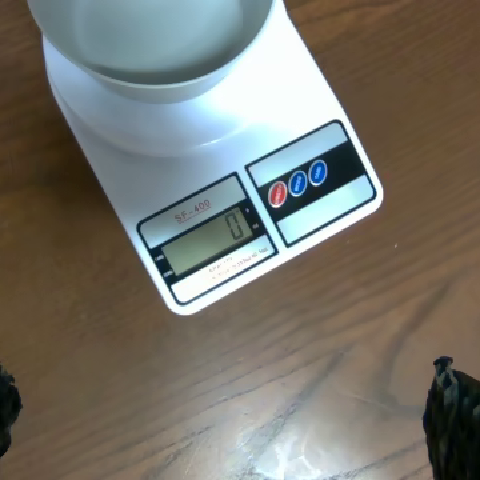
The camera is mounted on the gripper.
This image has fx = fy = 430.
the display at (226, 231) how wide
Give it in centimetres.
1.9
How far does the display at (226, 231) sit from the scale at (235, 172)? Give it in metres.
0.035
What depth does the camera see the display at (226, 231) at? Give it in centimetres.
25.7
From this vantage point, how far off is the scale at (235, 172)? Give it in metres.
0.258
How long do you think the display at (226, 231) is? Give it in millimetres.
51
